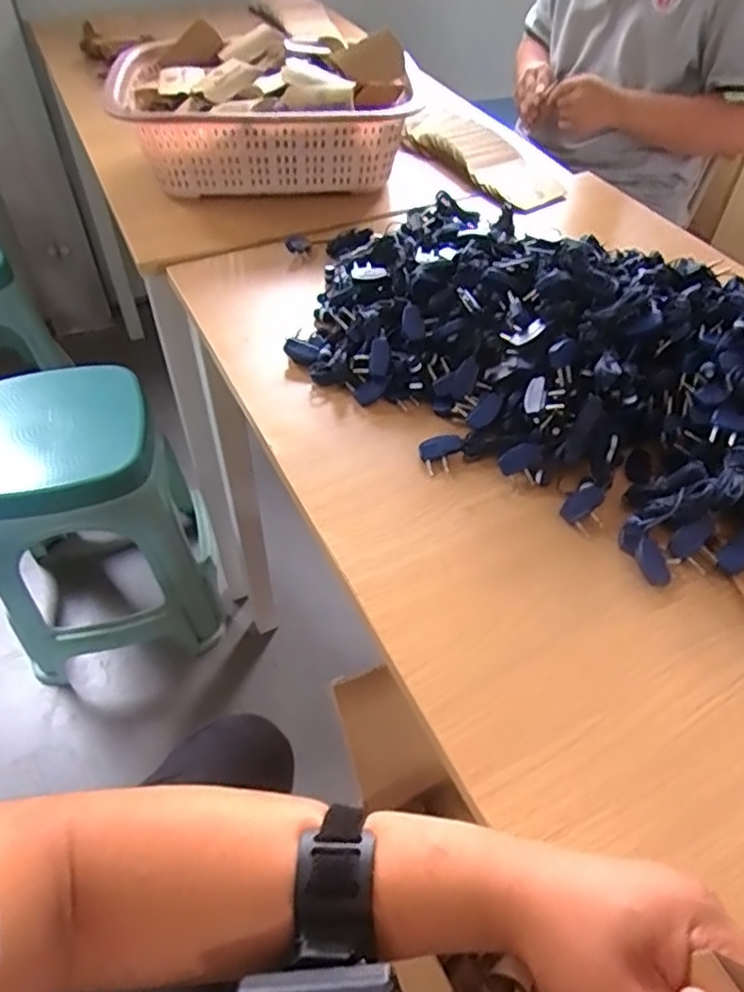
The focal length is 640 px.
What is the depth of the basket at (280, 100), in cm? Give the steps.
Opposite edges: (106, 110), (416, 102)
Real span ≈ 41.4 cm
Apparent span = √((416 - 106)² + (110 - 102)²) = 310 px
Distance = focal length × real span / apparent span = 640 × 41.4 / 310 = 85.5 cm
